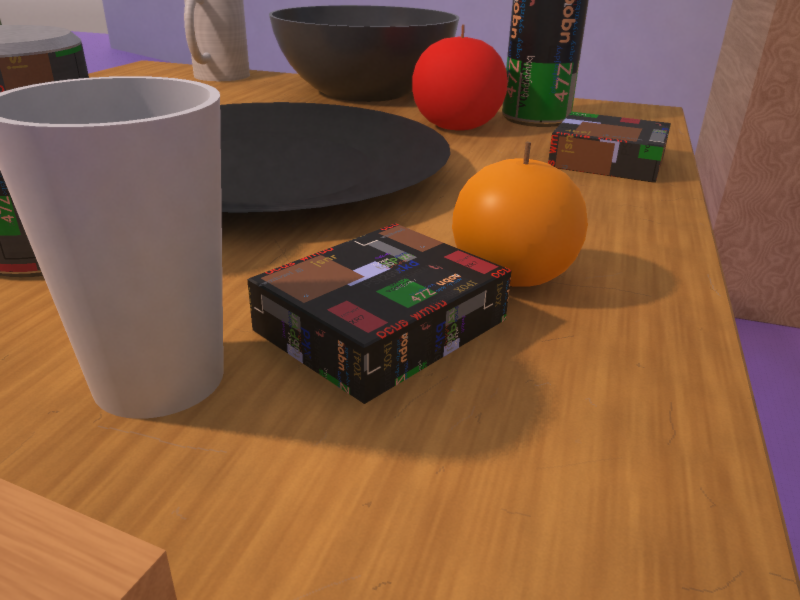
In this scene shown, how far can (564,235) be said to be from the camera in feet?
0.98

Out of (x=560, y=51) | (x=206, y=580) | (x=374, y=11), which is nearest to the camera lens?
(x=206, y=580)

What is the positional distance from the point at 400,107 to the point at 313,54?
0.10 meters

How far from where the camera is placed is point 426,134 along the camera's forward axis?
1.672 feet

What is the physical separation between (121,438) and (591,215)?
308 mm

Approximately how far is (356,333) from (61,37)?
203 mm

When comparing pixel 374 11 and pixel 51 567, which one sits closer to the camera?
pixel 51 567

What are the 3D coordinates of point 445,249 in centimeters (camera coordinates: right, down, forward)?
(2.1, -2.4, 30.5)

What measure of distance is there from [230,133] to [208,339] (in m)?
0.35

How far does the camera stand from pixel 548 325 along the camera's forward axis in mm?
299

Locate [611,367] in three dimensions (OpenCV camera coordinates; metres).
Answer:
(0.088, 0.028, 0.271)

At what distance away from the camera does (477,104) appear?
551 millimetres

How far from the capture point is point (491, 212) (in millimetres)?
298

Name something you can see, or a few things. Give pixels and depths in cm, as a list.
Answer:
- box (609,146): 47.7 cm
- mug (217,39): 73.6 cm

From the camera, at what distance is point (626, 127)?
0.51m

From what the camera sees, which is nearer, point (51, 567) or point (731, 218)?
point (51, 567)

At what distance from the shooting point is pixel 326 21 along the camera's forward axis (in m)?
0.76

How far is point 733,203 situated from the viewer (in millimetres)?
1423
